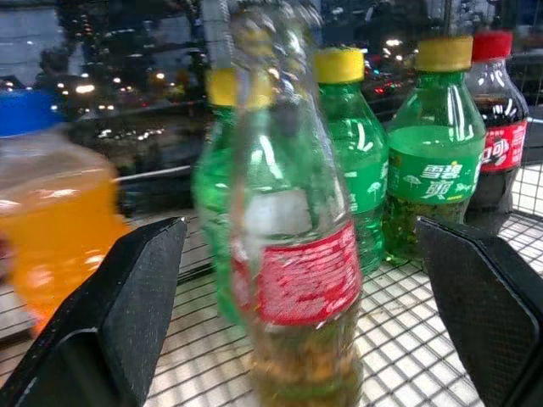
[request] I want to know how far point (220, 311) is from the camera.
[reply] 229 millimetres
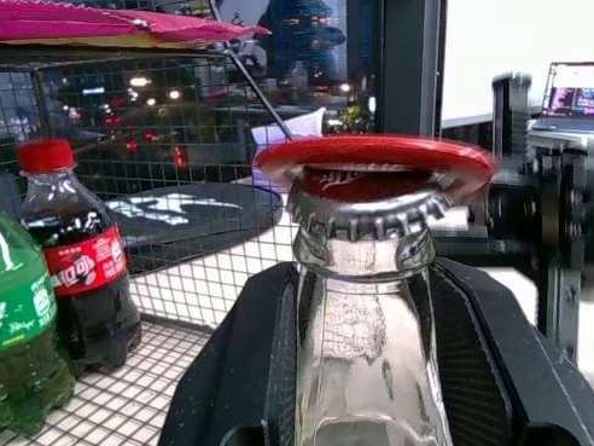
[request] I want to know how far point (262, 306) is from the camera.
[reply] 79 millimetres
